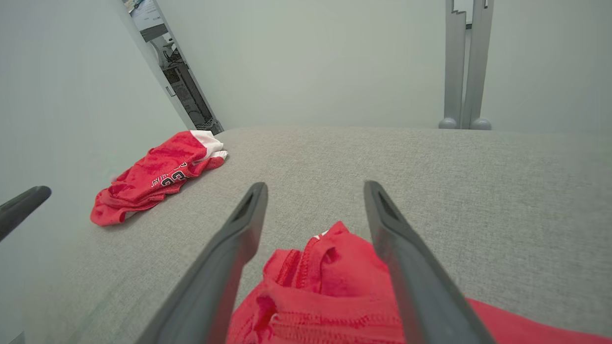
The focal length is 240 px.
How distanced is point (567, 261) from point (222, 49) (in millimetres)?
994

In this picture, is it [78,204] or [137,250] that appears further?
[78,204]

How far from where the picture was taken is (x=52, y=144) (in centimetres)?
63.2

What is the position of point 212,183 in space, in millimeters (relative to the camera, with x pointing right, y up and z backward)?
(-143, -18, -377)

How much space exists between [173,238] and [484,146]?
387mm

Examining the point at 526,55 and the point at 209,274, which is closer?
the point at 209,274

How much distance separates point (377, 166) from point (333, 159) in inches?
2.48

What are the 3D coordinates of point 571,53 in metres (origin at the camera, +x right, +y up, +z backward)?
(0.468, 0.209, -0.400)

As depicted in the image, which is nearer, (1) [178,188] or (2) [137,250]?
(2) [137,250]

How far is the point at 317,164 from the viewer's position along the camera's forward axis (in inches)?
13.12

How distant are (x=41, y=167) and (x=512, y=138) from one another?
1010mm

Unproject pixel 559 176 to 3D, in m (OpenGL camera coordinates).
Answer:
(0.229, -0.004, -0.211)

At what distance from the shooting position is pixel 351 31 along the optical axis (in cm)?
59.1

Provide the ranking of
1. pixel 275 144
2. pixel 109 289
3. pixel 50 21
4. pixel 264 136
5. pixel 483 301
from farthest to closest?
1. pixel 50 21
2. pixel 264 136
3. pixel 275 144
4. pixel 109 289
5. pixel 483 301

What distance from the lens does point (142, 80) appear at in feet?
2.50

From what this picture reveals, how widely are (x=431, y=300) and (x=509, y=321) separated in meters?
0.11

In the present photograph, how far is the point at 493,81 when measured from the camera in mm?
494

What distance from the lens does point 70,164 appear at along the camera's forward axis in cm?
66.7

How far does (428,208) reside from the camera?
8.72 inches

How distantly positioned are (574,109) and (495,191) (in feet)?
1.44

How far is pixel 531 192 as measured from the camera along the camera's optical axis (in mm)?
206

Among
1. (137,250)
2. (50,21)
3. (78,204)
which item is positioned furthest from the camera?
(78,204)

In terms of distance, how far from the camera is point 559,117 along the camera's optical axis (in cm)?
46.4
